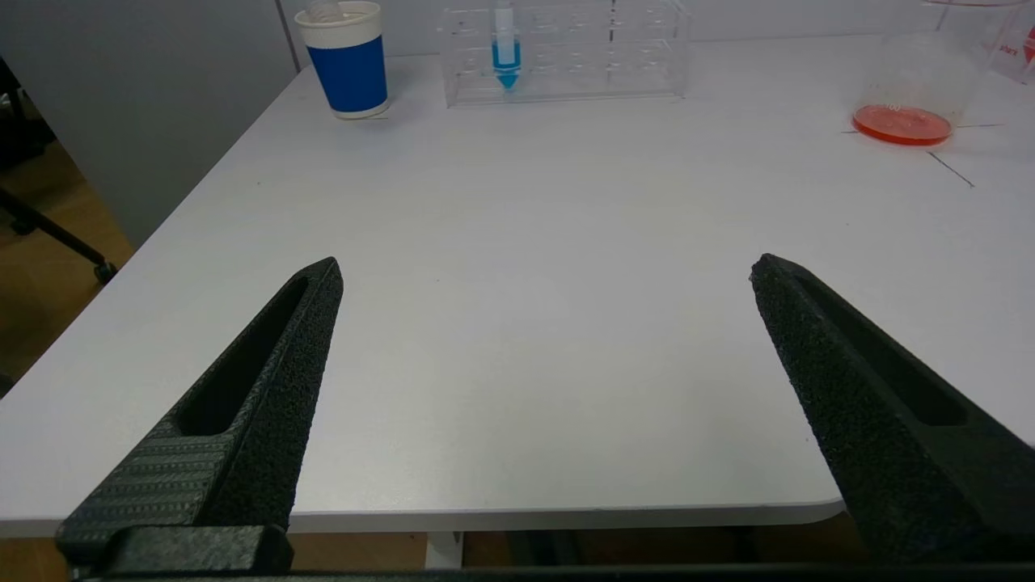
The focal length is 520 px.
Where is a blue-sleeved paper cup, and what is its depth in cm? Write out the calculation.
Location: (343, 43)
Edge pixels: (316, 68), (382, 52)
Size in the image = √((382 - 316)² + (68 - 52)²) = 68 px
Physical size ≈ 6.4 cm
Distance from the camera = focal length · physical size / size in the image = 520 · 6.4 / 68 = 48.9 cm
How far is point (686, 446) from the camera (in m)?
0.232
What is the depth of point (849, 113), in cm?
47.6
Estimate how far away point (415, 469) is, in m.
0.231
